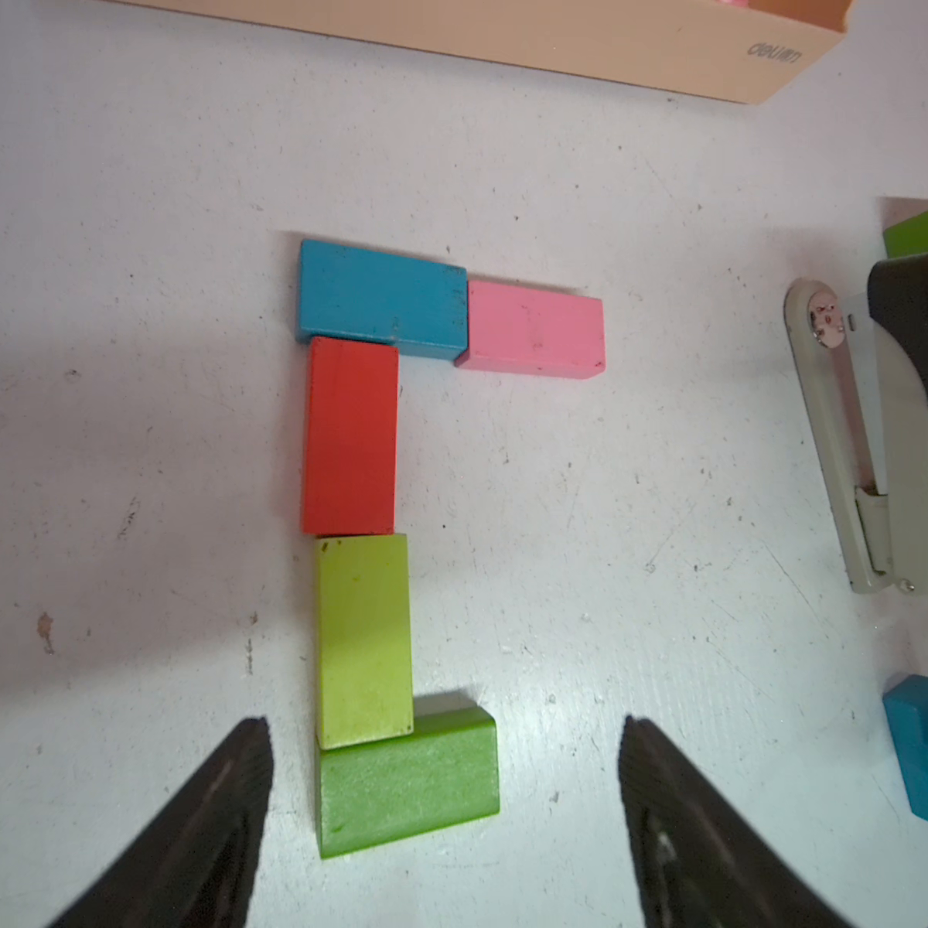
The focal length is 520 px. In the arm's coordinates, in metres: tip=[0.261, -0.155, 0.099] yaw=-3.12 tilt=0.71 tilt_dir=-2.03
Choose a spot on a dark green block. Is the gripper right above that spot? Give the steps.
Dark green block: at (407, 786)
Where the gripper would land: (356, 665)
Offset right in the picture ≈ 0.017 m
Offset up in the picture ≈ -0.036 m
Picture right, in the arm's axes = (cos(yaw), sin(yaw)) = (cos(-3.12), sin(-3.12)) = (-1.000, -0.022)
Picture up, in the arm's axes = (-sin(yaw), cos(yaw)) = (0.022, -1.000)
Move = offset right × picture right + offset up × picture up = 0.017 × (-1.000, -0.022) + (-0.036) × (0.022, -1.000) = (-0.018, 0.036) m
New position = tip + move = (0.261, -0.155) + (-0.018, 0.036) = (0.243, -0.119) m
Length of the move = √((-0.018)² + 0.036²) = 0.040 m
Lined up (within 0.02 m)? 0.040 ≥ 0.02, so no
